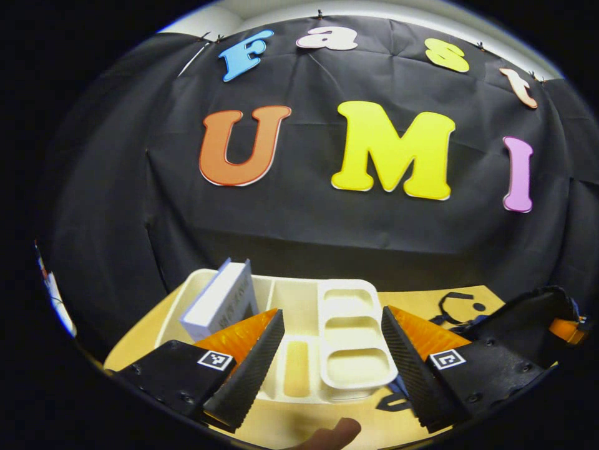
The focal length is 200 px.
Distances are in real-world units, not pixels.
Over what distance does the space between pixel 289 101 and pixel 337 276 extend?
2.019ft

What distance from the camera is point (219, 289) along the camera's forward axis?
0.212 meters

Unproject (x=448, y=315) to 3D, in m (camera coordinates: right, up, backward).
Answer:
(0.398, -0.290, -0.376)

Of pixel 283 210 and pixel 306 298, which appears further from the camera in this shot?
pixel 283 210

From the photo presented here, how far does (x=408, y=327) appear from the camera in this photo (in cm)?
9.5

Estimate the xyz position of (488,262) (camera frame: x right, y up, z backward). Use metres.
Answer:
(0.641, -0.150, -0.431)

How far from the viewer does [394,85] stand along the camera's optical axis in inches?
15.26

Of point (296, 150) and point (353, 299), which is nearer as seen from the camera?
point (353, 299)

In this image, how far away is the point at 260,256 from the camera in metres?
0.586

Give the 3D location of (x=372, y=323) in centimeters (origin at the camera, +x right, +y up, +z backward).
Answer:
(10.4, -16.9, -24.8)

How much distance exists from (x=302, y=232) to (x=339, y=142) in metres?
0.296

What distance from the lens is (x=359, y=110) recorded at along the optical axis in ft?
1.441

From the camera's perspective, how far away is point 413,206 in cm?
46.0

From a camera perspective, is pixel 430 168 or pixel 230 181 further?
pixel 230 181

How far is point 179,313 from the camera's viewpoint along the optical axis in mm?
256

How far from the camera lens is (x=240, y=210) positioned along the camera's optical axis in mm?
563

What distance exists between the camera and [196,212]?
0.584 m

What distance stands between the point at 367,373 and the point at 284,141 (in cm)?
60.2

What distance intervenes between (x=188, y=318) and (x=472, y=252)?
0.715 metres

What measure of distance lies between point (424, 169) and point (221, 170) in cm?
58.0

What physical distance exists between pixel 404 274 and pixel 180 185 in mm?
792
